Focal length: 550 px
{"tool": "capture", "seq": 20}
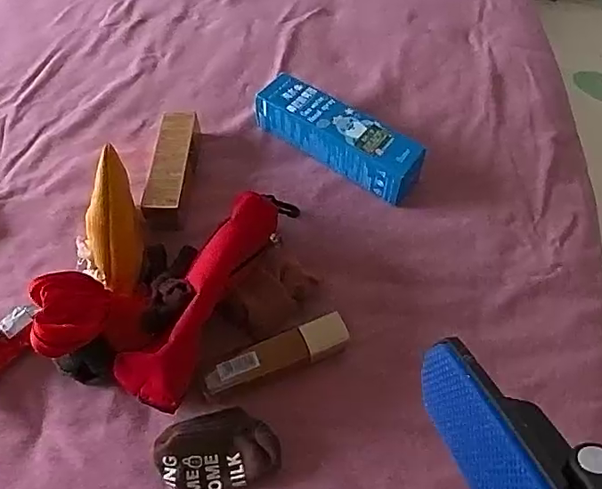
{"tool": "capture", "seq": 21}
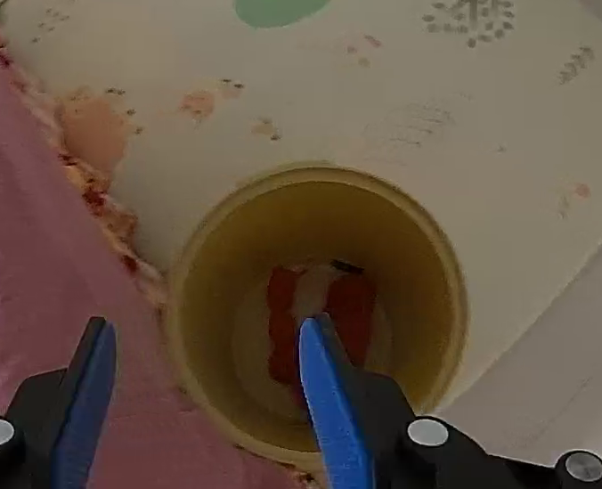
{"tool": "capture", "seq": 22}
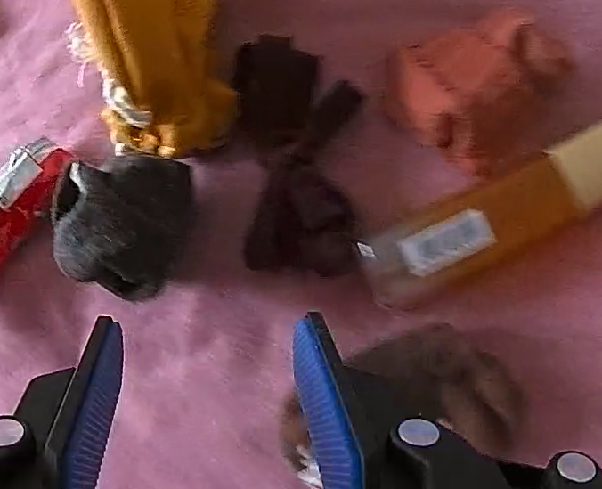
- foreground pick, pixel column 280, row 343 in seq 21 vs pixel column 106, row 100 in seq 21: pixel column 280, row 343 in seq 21
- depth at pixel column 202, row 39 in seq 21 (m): 0.885
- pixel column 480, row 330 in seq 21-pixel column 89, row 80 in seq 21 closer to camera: pixel column 480, row 330 in seq 21
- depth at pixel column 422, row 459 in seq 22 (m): 0.077
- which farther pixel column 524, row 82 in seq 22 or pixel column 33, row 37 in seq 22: pixel column 33, row 37 in seq 22
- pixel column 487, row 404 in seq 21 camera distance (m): 0.746
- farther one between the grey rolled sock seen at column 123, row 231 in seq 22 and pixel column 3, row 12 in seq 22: pixel column 3, row 12 in seq 22
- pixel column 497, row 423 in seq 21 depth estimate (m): 0.740
